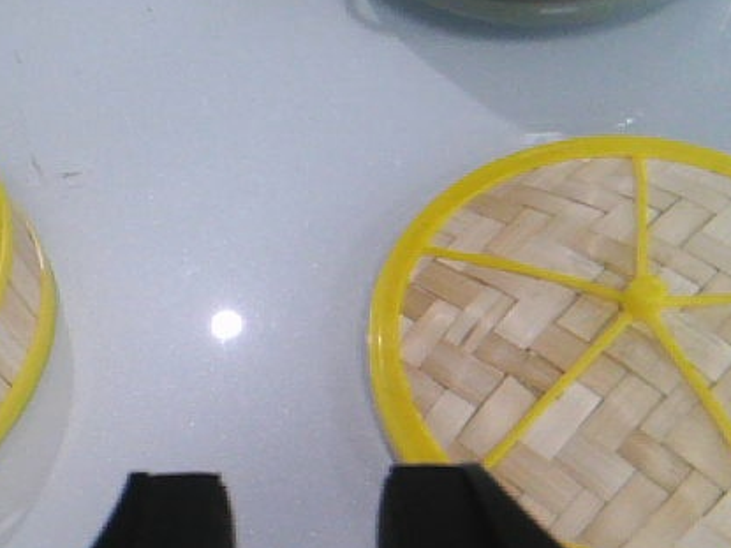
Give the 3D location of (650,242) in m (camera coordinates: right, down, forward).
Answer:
(0.121, -0.013, 0.386)

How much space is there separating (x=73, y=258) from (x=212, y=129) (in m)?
0.108

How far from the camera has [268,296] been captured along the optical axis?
0.423m

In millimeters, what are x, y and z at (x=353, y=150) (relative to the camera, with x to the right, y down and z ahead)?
(-7, -66, 471)

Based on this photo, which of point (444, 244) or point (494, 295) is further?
point (444, 244)

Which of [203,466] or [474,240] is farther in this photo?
[474,240]

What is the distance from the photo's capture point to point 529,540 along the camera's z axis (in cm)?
9.2

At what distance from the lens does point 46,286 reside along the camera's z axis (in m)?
0.415

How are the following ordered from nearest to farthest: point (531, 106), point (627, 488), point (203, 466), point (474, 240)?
point (627, 488) → point (203, 466) → point (474, 240) → point (531, 106)

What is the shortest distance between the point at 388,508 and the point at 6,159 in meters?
0.438

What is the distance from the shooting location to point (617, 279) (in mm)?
373

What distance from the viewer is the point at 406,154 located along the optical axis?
1.534ft

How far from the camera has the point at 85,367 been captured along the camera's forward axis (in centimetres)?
40.5

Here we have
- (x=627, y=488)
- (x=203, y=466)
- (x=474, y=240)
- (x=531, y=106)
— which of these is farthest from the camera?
(x=531, y=106)

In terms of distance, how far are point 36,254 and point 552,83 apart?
288 mm

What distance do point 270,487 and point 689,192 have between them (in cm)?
23.0

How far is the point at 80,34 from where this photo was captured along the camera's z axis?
532mm

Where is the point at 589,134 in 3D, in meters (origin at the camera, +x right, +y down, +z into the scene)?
(0.116, -0.072, 0.469)

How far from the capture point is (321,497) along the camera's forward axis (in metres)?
0.367

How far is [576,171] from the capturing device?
1.390 feet

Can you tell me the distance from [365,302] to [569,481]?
13.0 centimetres

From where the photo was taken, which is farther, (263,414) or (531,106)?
(531,106)

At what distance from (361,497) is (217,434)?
0.233 feet
